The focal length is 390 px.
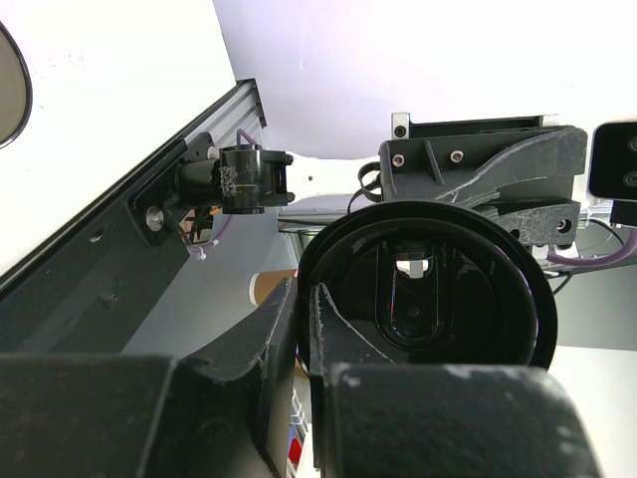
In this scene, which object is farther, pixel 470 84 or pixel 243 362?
pixel 470 84

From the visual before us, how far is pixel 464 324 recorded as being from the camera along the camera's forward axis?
0.479ft

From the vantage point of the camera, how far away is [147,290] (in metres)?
0.463

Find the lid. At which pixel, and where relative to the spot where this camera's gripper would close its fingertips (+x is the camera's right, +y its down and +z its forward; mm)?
(427, 288), offset (47, 0, -1)

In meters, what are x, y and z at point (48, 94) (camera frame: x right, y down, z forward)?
(-0.238, -0.132, 0.343)

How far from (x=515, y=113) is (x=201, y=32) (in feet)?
1.676

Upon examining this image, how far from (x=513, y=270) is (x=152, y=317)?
44.0 cm

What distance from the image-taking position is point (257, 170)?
17.70 inches

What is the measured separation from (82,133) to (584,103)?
0.697 metres

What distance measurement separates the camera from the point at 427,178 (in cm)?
18.8

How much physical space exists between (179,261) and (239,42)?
1.353ft

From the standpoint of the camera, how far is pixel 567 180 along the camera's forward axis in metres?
0.203

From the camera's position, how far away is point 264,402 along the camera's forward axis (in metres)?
0.062

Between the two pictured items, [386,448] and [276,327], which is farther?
[276,327]

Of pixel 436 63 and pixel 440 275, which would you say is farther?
pixel 436 63

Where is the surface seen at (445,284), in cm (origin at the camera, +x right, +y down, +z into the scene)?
(4.8, 1.5, 14.5)

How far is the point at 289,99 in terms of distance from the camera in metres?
0.731

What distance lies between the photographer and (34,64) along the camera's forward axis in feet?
1.085
